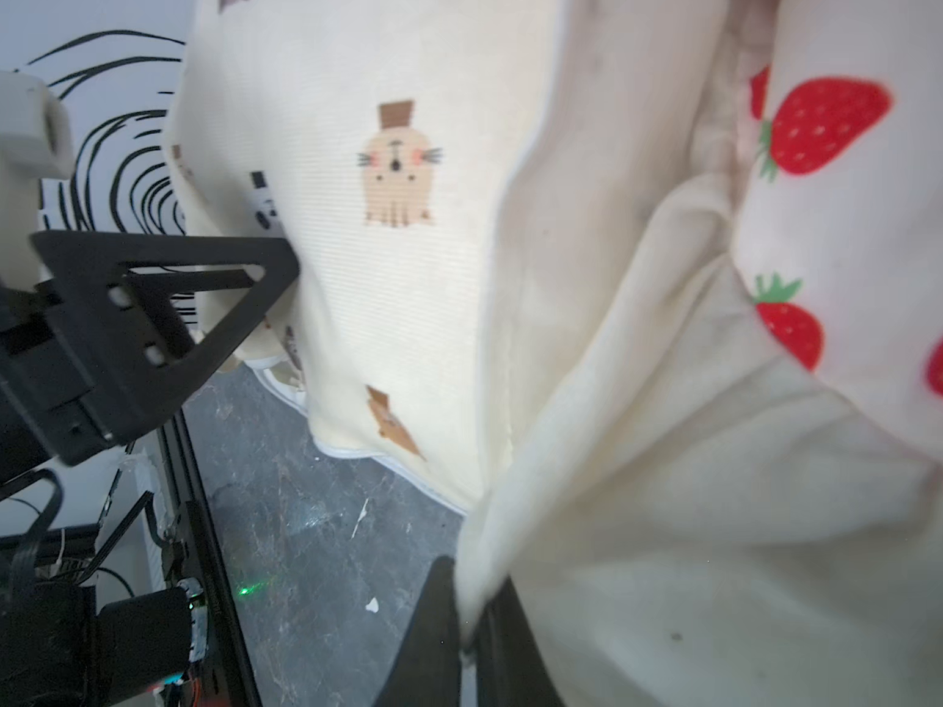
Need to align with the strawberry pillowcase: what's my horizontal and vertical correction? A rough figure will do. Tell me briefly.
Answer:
It needs 8 centimetres to the right and 7 centimetres up.
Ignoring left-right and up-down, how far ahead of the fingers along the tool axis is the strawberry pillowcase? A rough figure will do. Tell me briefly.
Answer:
1 centimetre or so.
